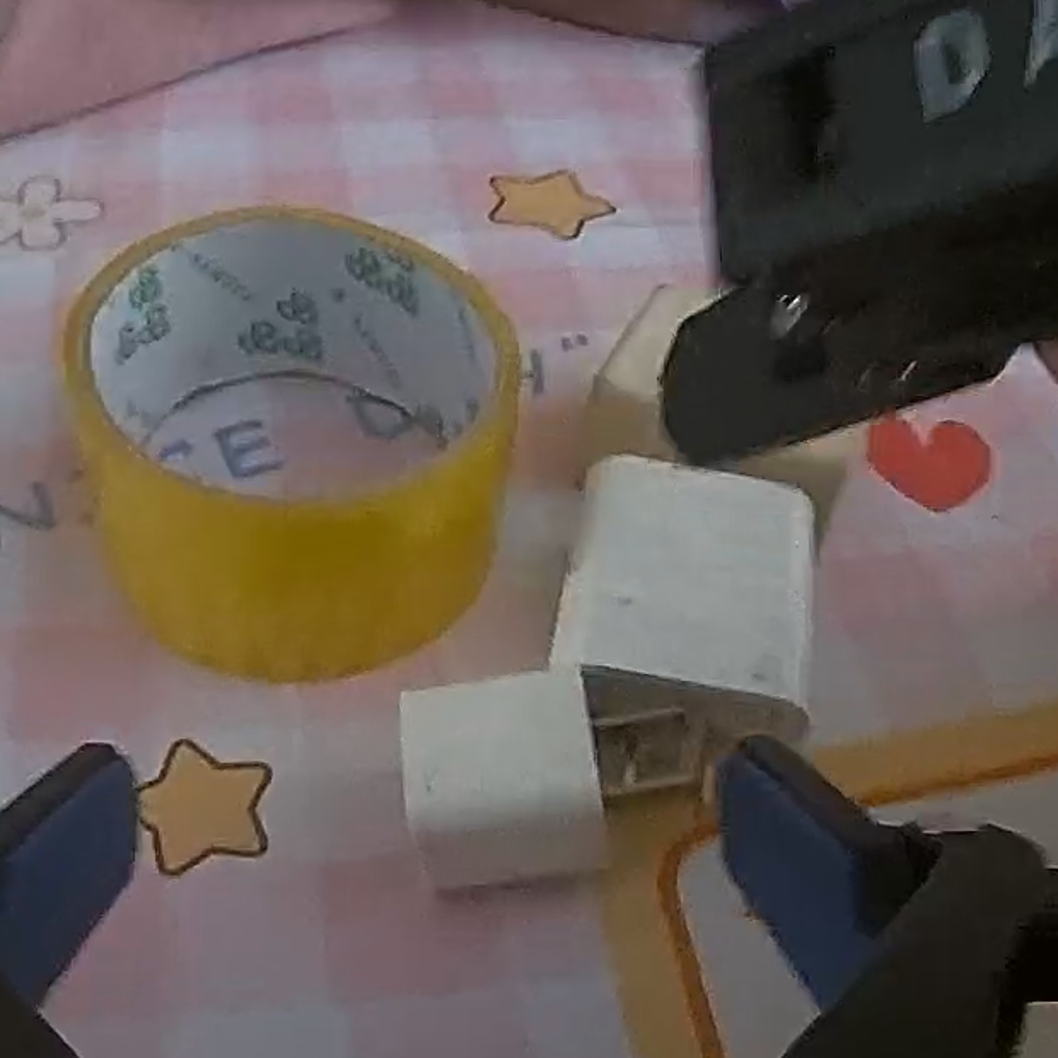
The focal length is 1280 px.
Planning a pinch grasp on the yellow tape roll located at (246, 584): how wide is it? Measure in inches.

Around 3.0 inches

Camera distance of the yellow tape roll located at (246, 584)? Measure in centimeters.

Around 21.2 centimeters

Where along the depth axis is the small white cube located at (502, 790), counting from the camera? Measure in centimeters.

Around 18.4 centimeters

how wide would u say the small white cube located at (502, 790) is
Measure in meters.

Around 0.028 meters

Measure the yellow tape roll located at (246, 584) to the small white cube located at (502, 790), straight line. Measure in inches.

Around 2.3 inches

